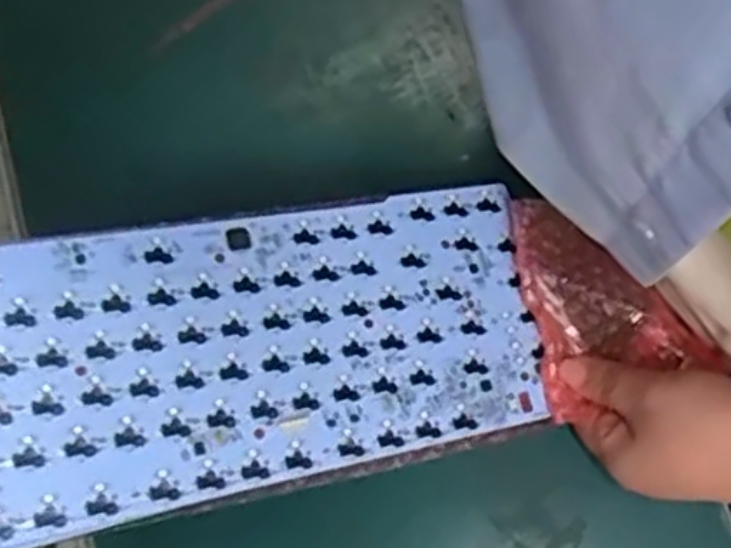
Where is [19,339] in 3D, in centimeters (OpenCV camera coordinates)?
(-14.0, 2.6, 39.5)

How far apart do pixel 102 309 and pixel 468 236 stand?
181mm

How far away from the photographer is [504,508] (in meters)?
0.482

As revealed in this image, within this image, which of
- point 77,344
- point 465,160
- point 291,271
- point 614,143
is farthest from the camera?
point 465,160

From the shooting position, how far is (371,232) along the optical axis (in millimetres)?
464

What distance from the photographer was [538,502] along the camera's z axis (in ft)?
1.547

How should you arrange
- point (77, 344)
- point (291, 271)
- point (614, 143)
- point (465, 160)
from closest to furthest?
point (614, 143)
point (77, 344)
point (291, 271)
point (465, 160)

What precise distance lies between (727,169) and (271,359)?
9.48 inches

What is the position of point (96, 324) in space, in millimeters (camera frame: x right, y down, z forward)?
(-112, 21, 408)

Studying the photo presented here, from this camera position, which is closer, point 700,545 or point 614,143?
point 614,143

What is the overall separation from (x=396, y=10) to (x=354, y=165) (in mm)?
100

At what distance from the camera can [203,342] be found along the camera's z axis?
419 mm

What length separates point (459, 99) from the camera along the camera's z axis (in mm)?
535

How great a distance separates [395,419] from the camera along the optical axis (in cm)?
43.3

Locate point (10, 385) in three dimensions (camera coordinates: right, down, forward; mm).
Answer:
(-140, 44, 388)

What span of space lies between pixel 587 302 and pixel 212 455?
0.192 metres

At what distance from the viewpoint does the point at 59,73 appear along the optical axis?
561 millimetres

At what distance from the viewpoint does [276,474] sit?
1.341 feet

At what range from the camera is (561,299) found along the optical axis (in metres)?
0.465

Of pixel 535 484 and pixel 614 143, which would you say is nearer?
pixel 614 143

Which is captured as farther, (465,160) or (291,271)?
(465,160)

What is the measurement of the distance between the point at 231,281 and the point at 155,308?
0.036 m

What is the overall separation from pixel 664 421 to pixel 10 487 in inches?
10.48
